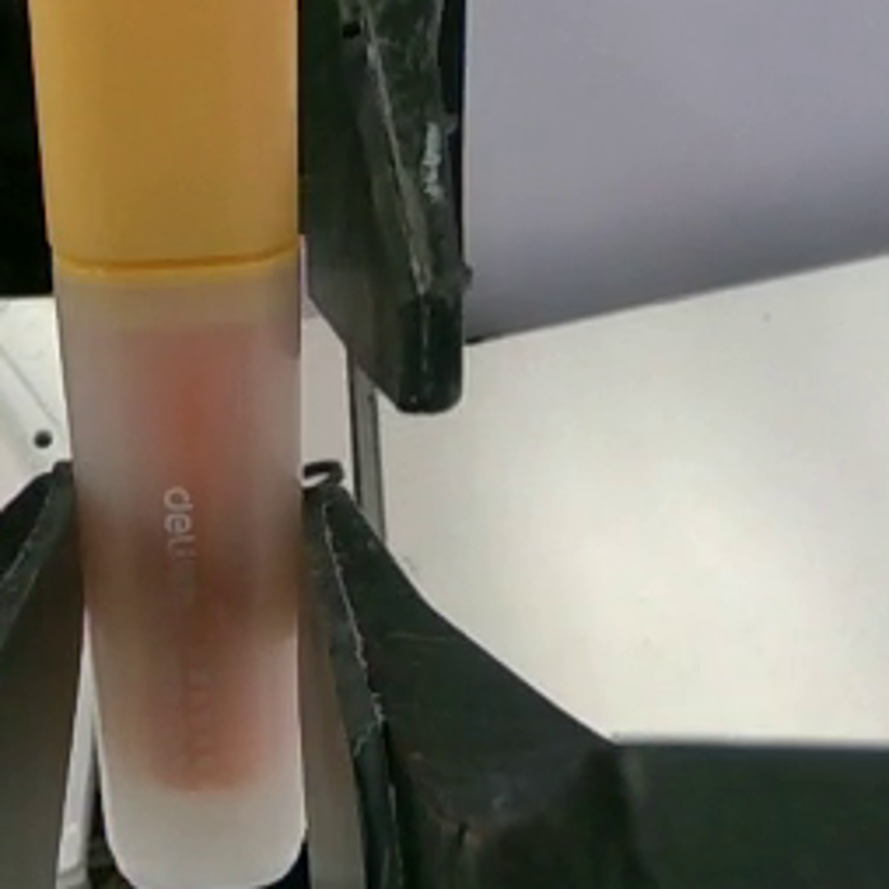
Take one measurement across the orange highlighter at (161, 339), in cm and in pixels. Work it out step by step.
True size ≈ 2.3 cm
Opposite edges: (61, 340), (299, 338)
Size in pixels = √((299 − 61)² + (340 − 338)²) = 238 px
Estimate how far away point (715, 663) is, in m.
0.573
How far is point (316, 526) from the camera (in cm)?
12.6
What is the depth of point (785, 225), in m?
0.779
